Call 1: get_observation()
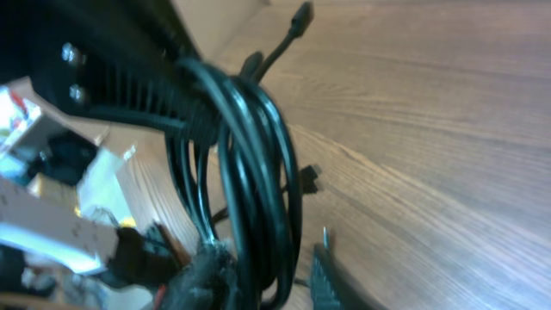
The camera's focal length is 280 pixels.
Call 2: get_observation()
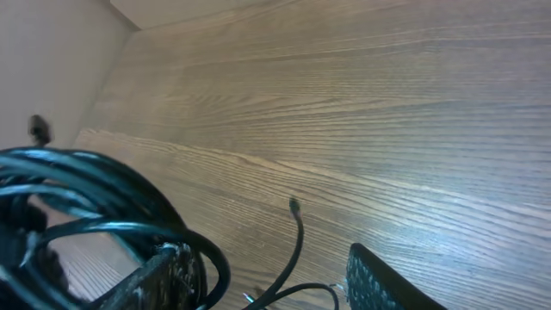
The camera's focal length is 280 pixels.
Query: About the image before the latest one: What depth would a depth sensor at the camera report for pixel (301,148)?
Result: ~55.4 centimeters
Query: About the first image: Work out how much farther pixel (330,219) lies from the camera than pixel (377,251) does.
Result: ~6.0 centimeters
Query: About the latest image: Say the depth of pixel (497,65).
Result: ~35.0 centimeters
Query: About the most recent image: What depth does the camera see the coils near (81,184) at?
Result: ~10.2 centimeters
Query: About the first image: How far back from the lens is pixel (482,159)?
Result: ~36.9 centimeters
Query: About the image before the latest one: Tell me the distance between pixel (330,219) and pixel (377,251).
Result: ~8.4 centimeters
